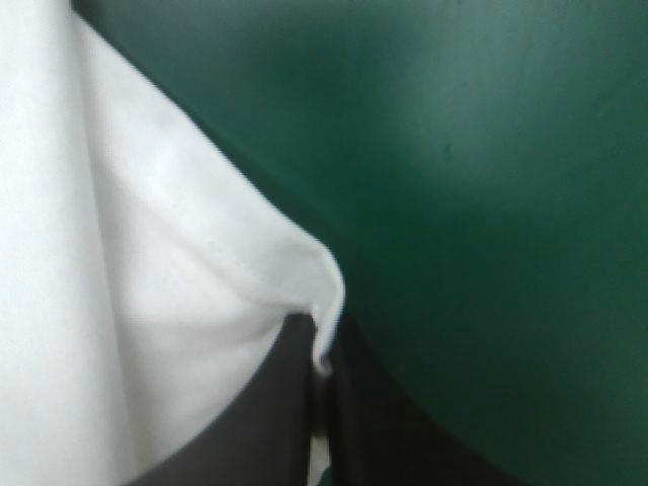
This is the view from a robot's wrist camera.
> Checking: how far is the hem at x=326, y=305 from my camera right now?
About 11.7 cm.
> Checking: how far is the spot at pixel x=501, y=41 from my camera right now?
About 9.9 cm.
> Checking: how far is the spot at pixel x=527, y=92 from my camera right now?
About 10.2 cm.
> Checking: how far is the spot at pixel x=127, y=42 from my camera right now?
About 10.2 cm.
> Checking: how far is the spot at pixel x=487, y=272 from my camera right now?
About 11.7 cm.
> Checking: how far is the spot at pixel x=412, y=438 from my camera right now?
About 6.9 cm.
